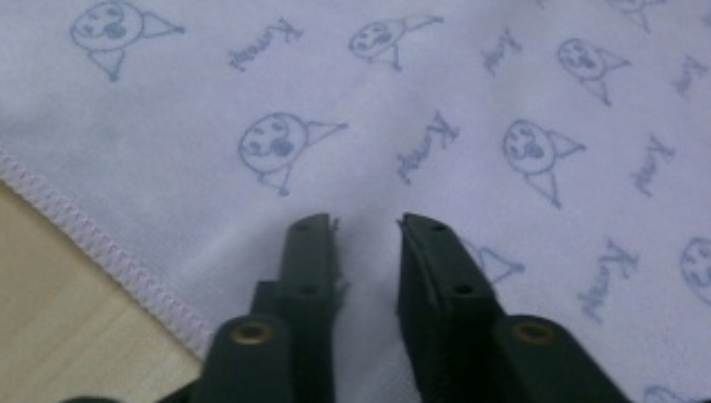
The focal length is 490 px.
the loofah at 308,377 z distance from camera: not found
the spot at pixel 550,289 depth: 12.6 centimeters
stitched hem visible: yes
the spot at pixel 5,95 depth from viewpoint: 10.2 centimeters
